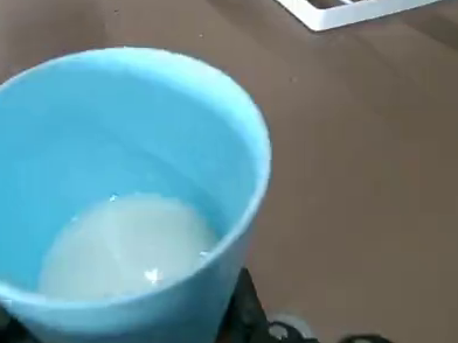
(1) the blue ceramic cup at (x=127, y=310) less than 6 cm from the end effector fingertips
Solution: no
